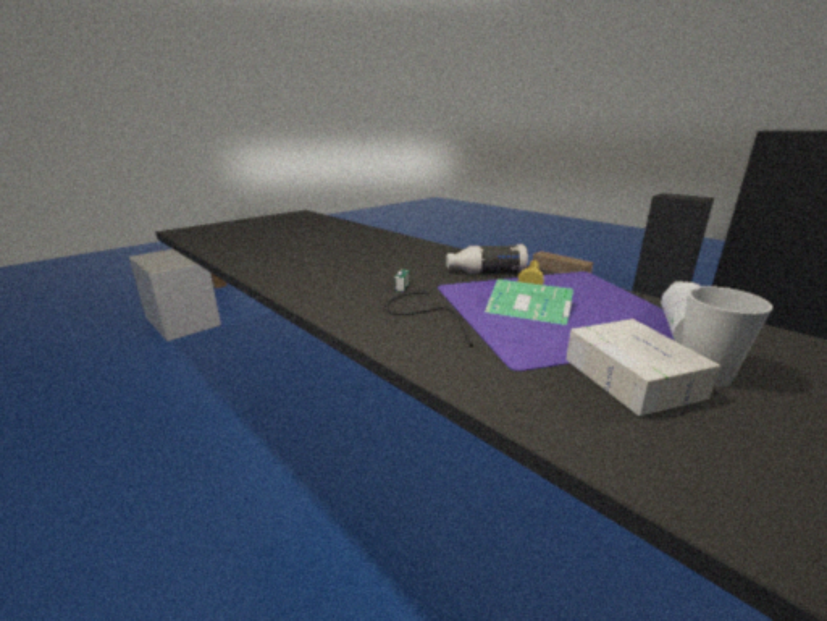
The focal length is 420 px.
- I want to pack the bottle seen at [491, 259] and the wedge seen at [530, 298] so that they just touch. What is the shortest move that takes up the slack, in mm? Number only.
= 108
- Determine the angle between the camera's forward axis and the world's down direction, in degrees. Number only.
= 66
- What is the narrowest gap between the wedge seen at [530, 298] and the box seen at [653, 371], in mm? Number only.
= 96
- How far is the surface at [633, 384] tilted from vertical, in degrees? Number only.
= 1
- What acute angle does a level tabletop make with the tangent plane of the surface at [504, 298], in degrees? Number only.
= 19
